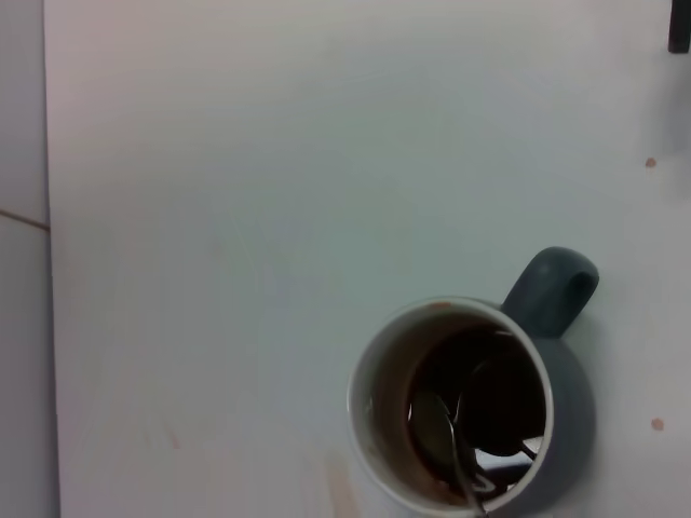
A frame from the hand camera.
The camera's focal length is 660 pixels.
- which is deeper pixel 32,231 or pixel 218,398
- Pixel 32,231.
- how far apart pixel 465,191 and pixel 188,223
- 184 mm.
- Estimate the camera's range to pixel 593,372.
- 297 mm.
